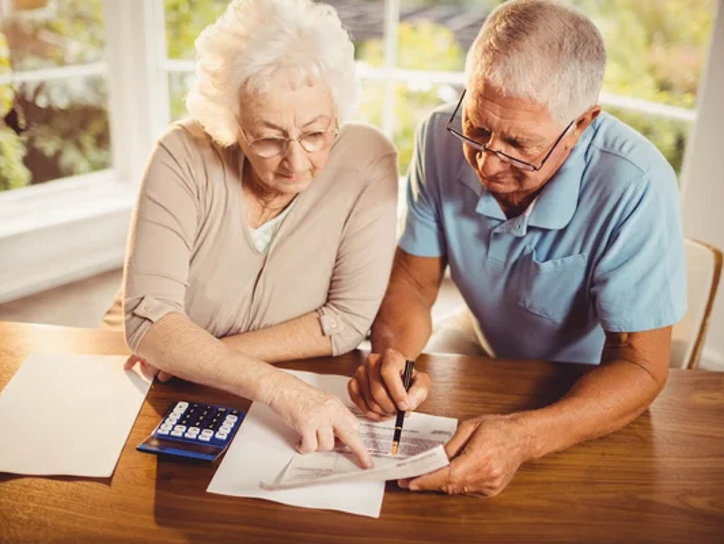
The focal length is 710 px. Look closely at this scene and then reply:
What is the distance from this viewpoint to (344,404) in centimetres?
128

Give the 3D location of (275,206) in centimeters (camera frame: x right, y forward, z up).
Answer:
(-19, 156, 14)

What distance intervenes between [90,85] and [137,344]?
259cm

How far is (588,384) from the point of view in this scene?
131cm

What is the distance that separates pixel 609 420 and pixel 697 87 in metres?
2.18

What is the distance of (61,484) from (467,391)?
0.72 meters

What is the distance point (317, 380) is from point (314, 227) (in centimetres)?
34

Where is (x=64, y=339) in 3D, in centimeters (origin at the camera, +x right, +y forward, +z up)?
(-61, 146, -14)

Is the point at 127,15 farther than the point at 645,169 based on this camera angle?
Yes

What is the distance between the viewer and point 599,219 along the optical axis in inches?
55.9

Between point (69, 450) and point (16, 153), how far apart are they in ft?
8.44

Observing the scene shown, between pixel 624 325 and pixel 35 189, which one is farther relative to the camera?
pixel 35 189

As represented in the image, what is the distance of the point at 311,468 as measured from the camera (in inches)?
44.7

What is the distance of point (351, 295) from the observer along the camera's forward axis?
1536 mm

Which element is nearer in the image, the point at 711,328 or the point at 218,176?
the point at 218,176

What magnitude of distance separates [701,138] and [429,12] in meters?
1.41

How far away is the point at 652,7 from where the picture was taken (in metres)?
3.03

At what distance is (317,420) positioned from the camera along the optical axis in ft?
3.84

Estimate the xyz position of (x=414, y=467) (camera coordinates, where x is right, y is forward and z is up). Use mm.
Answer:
(78, 1048, -288)

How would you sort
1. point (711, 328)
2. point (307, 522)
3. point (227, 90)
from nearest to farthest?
point (307, 522) → point (227, 90) → point (711, 328)

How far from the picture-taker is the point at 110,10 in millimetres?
3430

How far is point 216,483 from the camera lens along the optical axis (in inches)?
42.8

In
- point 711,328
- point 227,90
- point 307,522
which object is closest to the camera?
point 307,522
